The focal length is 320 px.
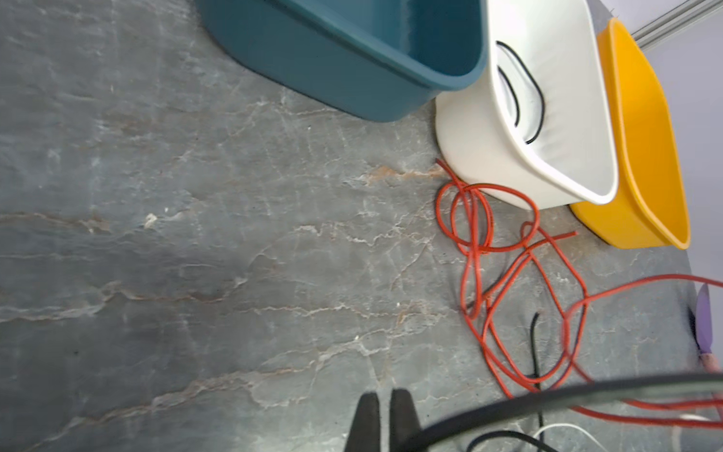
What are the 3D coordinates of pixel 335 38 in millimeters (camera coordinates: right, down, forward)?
(-11, -75, 139)

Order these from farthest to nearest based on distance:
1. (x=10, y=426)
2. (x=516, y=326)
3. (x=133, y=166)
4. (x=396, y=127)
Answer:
1. (x=516, y=326)
2. (x=396, y=127)
3. (x=133, y=166)
4. (x=10, y=426)

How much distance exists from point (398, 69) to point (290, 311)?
12.1 centimetres

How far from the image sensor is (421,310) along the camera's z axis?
0.207 metres

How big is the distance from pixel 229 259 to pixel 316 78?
96 millimetres

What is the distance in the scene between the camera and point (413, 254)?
21.4 cm

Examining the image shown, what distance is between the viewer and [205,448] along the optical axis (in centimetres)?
13.6

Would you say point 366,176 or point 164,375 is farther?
point 366,176

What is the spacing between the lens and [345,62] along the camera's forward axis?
6.03 inches

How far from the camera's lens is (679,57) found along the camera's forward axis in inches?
25.37

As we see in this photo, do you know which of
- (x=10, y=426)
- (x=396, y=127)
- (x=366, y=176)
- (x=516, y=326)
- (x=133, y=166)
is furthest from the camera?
(x=516, y=326)

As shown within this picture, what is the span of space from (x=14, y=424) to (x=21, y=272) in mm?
46

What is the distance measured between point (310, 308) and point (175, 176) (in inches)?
3.39

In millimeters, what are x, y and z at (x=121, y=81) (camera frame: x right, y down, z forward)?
(-105, -59, 149)

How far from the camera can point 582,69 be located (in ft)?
0.994

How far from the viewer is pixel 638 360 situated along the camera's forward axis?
1.168ft

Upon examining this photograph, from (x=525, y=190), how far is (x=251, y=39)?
19.8 centimetres

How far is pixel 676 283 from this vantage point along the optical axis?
48.0cm

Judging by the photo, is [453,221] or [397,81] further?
[453,221]

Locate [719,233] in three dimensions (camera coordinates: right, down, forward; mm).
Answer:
(652, 14, 557)

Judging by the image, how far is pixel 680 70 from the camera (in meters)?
0.640

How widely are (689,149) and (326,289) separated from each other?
0.816 m
